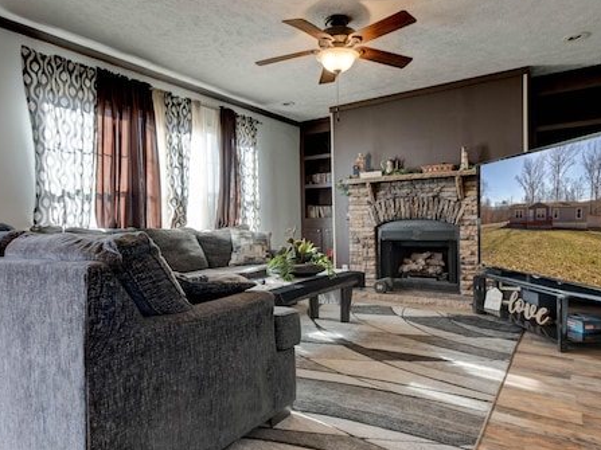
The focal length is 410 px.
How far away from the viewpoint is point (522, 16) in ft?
10.8

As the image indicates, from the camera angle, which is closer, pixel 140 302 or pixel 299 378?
pixel 140 302

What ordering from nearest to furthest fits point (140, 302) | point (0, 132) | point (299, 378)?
point (140, 302), point (299, 378), point (0, 132)

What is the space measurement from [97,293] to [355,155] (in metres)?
4.75

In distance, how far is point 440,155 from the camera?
16.2 ft

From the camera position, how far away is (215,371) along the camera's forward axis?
1.53m

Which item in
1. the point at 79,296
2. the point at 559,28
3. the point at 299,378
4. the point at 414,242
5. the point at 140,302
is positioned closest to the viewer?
the point at 79,296

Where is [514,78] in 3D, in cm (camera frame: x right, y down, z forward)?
(226, -156, 449)

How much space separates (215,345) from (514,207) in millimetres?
2976

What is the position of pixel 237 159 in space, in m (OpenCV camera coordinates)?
(-0.81, -0.83, 5.20)

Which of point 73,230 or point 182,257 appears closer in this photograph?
point 73,230

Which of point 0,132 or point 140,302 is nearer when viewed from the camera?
point 140,302

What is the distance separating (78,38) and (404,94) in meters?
3.59

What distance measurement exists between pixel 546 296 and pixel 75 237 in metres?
3.23

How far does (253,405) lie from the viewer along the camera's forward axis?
172 centimetres

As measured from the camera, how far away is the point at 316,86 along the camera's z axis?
486cm

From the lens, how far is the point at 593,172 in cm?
275

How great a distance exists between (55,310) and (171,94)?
364 cm

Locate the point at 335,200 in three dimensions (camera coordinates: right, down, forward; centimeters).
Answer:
(49, -34, 585)

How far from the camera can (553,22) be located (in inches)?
134

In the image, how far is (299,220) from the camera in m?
6.52

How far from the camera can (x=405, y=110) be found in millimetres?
5184

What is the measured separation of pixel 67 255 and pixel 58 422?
0.50 metres
